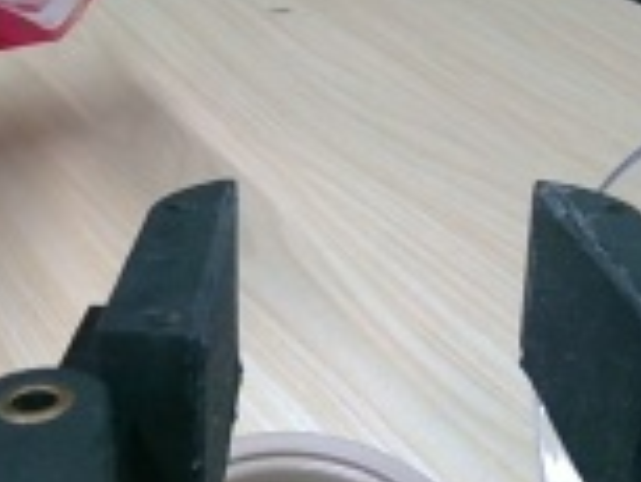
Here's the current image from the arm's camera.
checking depth order, point 115,73 or point 102,475 nearer the camera? Answer in a sentence. Of point 115,73 and point 102,475, the one in front from the camera's view is point 102,475.
Estimate depth: point 111,437. Answer in a sentence. The camera is separated from point 111,437 by 6.6 centimetres.
Please report the distance between the lens and point 240,475. Answer in a sentence. The z-distance from the camera to point 240,475 is 18.3 centimetres.
Checking: how far is point 492,23 from my camera right now? Answer in a sentence. The camera sees point 492,23 at a depth of 56.3 centimetres.
Any idea how far point 111,437 is from point 240,475? Answer in a sentence. The distance of point 111,437 from point 240,475 is about 12.1 centimetres.
Work out how far point 240,186 is from the camera's viewpoint. Answer in a sentence. From the lens, point 240,186 is about 41.0 centimetres away.
Find the depth of point 345,249. Answer in a sentence. Looking through the camera, point 345,249 is about 38.1 centimetres away.
